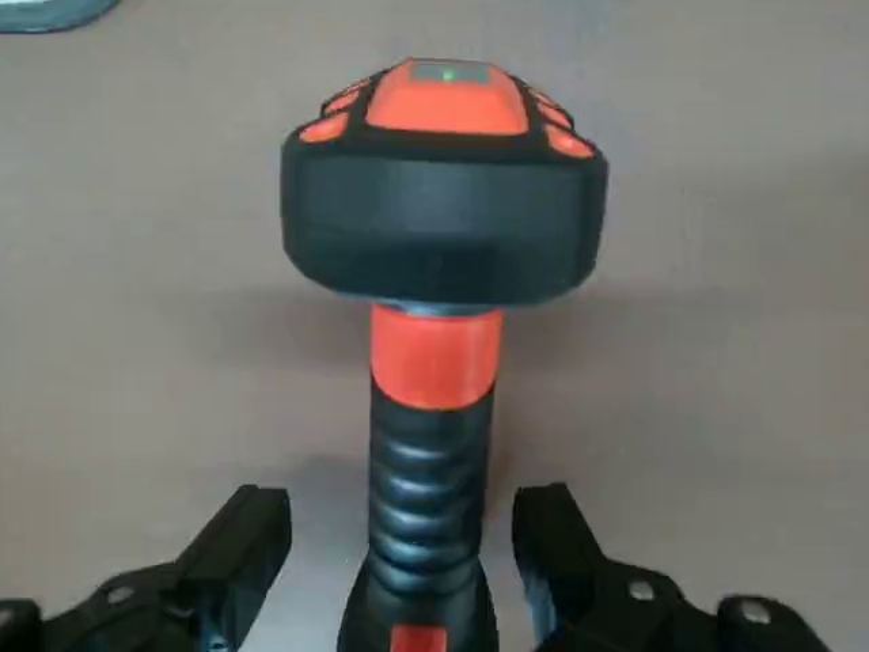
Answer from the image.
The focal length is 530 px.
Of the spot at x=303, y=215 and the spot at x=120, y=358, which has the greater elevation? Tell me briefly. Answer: The spot at x=303, y=215 is higher.
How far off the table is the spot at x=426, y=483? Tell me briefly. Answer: It's 8.1 cm up.
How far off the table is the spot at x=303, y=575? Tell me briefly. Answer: Its height is 0.0 cm.
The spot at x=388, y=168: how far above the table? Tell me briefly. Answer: Its height is 10.0 cm.
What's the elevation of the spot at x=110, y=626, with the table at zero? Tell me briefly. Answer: Its height is 11.4 cm.
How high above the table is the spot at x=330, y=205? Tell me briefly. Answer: It's 9.8 cm up.
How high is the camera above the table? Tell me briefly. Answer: The camera is at 18.8 cm.
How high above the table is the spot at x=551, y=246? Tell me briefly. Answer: It's 9.7 cm up.
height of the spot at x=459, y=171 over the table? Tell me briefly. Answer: It's 10.0 cm up.
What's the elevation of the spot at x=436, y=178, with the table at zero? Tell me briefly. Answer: Its height is 10.0 cm.
